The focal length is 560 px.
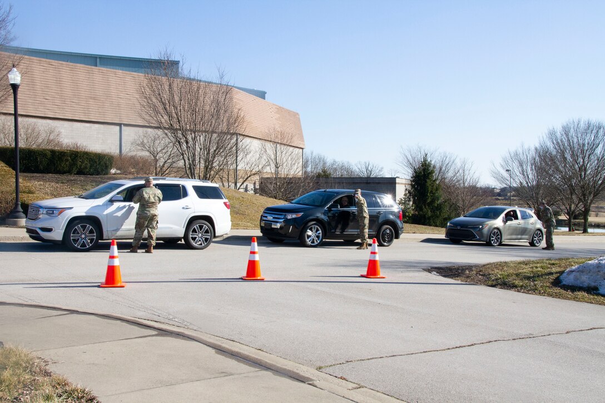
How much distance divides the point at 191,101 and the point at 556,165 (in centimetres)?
3485

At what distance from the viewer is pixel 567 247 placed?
922 inches

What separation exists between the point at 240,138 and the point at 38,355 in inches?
1555

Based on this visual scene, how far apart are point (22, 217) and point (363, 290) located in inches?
522

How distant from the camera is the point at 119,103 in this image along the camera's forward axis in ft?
151

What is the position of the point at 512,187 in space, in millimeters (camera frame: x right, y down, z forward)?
(21047, -1446, 56469)

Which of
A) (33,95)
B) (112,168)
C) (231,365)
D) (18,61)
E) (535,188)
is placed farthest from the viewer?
(535,188)

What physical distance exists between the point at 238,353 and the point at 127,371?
110 cm

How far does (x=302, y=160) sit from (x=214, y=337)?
150ft

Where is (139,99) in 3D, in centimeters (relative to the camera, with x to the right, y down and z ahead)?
(-1194, -747, 4147)

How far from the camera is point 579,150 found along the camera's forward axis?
4788 cm

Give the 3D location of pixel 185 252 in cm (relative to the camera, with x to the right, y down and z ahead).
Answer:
(-303, 131, 1462)

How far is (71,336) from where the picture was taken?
228 inches

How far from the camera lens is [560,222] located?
73.6m

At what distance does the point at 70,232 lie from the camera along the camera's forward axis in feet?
43.9

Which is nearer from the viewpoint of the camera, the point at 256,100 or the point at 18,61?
the point at 18,61

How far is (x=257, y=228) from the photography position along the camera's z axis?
889 inches

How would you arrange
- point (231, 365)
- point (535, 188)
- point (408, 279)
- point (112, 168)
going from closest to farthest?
point (231, 365)
point (408, 279)
point (112, 168)
point (535, 188)

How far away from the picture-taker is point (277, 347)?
598 cm

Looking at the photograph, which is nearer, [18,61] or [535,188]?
[18,61]

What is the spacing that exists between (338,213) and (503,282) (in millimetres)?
7407

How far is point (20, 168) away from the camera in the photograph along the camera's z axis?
2541cm

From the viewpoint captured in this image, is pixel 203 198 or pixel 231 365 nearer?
pixel 231 365
